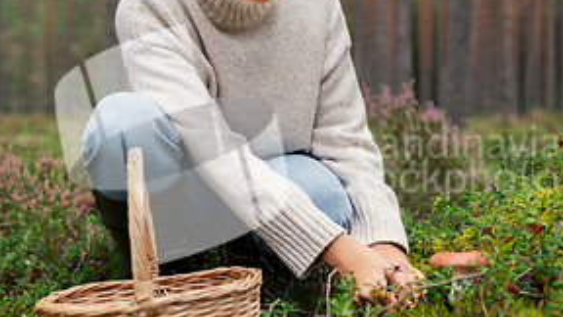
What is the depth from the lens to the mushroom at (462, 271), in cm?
192.2
